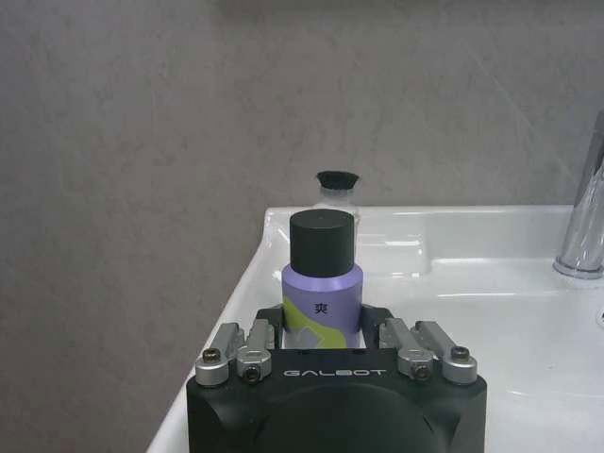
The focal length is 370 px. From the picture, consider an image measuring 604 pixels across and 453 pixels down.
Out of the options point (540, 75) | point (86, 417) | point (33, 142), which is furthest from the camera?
point (86, 417)

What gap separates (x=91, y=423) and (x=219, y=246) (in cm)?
43.2

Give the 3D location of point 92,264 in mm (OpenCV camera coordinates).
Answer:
(-323, 50, 572)

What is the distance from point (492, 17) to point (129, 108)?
0.47 m

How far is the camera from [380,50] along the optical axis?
0.46m

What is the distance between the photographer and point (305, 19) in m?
0.45

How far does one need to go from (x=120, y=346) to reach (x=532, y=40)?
2.412ft

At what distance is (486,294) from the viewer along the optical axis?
0.42 metres

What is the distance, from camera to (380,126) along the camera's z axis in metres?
0.48

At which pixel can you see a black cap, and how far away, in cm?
[322,243], 18.3 cm

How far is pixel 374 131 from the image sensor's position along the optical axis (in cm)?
48.5

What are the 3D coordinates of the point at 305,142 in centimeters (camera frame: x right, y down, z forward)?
(0.3, -11.9, 49.5)

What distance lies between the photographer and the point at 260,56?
0.47m

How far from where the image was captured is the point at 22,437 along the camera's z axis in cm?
69.0

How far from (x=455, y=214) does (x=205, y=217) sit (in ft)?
1.13

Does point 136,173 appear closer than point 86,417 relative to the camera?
Yes

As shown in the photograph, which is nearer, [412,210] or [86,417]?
[412,210]

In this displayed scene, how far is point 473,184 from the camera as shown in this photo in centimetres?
49.7
